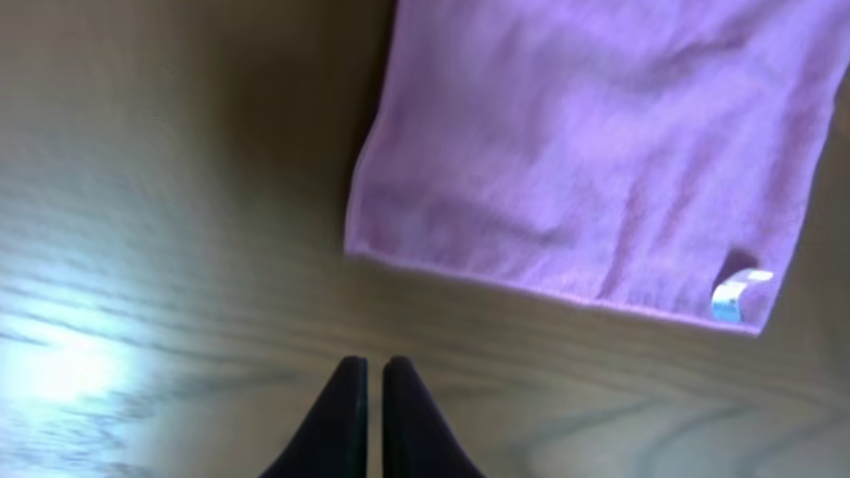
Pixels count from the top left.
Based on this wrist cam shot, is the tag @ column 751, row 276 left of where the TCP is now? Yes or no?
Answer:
No
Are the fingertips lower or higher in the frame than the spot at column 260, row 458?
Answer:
In the frame, the fingertips appear higher than the spot at column 260, row 458.
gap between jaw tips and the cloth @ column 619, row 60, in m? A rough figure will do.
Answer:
Around 0.22 metres to the cloth @ column 619, row 60.
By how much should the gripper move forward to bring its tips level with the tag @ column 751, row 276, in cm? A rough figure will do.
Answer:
16 centimetres from the fingertips.
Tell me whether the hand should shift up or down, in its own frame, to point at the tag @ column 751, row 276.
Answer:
Shift down.
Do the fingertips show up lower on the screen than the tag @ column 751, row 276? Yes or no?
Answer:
Yes.
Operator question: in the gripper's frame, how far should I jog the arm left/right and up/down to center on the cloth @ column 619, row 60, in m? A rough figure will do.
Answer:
You'd move 0.12 metres right and 0.03 metres up.
